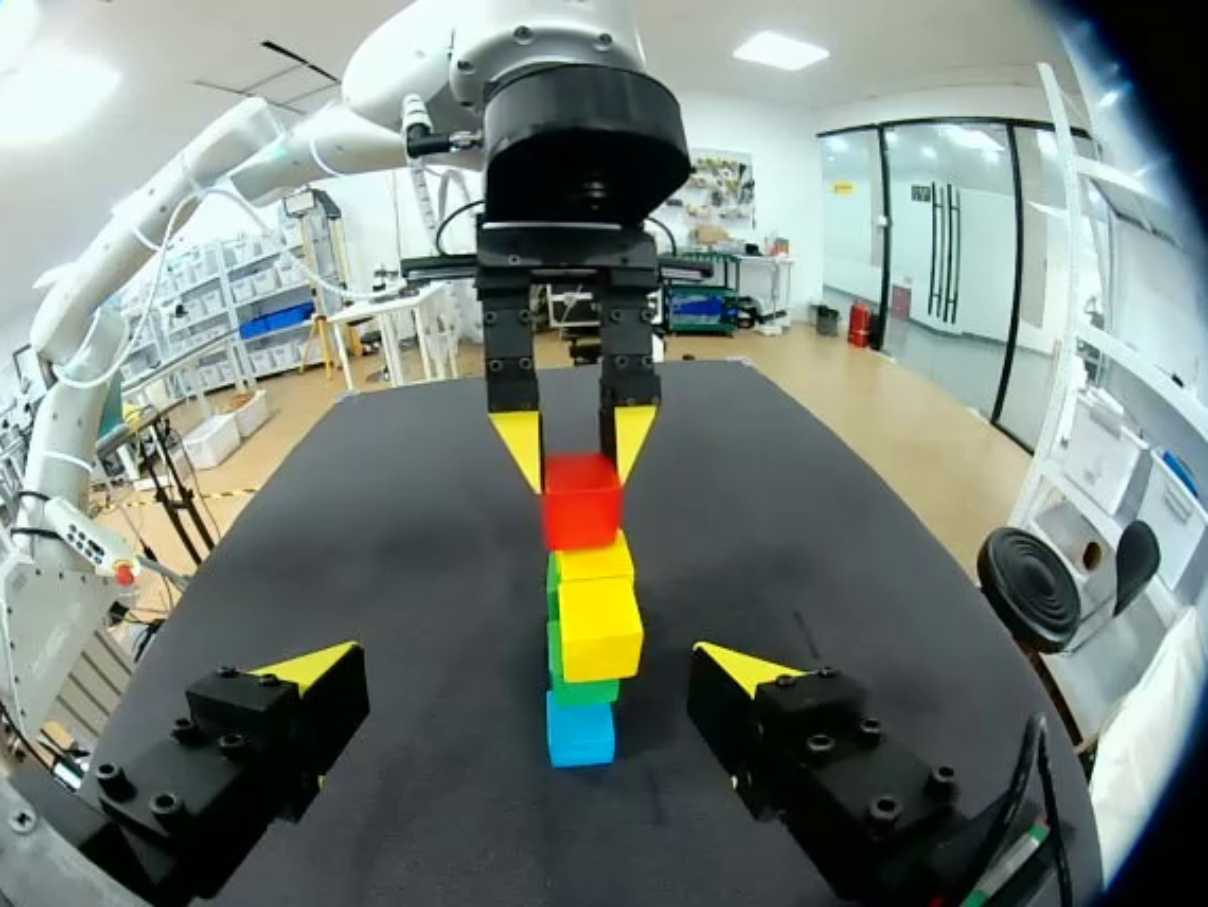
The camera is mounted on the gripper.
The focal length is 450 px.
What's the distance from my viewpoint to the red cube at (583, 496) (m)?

0.180 m

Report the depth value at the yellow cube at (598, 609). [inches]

6.5 in

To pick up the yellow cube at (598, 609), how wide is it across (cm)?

2.9 cm

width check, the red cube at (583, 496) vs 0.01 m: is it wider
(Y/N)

Y

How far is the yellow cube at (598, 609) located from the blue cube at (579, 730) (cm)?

6.5 cm

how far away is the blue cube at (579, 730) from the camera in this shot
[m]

0.182 m

